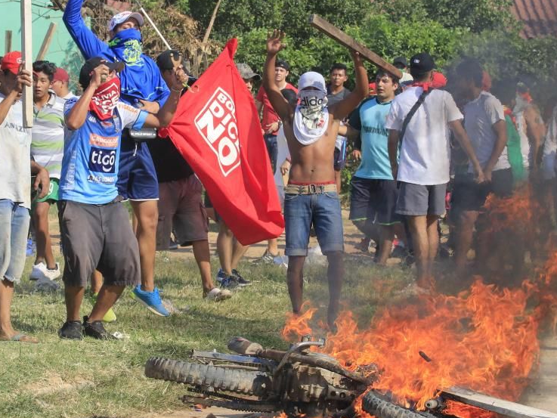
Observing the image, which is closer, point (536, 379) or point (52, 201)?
point (536, 379)

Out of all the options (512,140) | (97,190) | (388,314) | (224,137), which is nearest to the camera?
(388,314)

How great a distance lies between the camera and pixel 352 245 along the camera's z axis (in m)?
29.3

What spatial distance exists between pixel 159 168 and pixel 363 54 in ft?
13.0

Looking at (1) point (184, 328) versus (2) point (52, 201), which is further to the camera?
(2) point (52, 201)

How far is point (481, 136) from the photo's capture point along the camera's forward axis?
72.3 feet

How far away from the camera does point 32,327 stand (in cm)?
1685

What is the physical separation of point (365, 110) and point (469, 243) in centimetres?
365

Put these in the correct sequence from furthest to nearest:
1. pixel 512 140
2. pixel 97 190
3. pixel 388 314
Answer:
1. pixel 512 140
2. pixel 97 190
3. pixel 388 314

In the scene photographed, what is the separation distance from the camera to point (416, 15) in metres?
44.3

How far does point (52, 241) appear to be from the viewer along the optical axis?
94.0ft

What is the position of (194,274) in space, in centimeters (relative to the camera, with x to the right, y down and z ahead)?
(-84, 65, 2274)

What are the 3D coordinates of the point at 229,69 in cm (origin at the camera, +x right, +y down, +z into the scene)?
(-42, -120, 1970)

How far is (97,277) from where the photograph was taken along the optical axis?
19.6 m

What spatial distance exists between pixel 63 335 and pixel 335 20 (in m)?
28.9

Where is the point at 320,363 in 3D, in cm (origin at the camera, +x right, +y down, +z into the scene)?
(22, 80, 1176)

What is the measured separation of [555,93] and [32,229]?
22.4ft

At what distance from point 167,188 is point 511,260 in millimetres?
4394

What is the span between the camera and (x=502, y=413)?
1119 cm

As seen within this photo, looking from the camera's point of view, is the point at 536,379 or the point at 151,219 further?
the point at 151,219

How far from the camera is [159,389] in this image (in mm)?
13912

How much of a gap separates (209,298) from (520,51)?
413cm

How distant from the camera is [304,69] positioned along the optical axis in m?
37.6
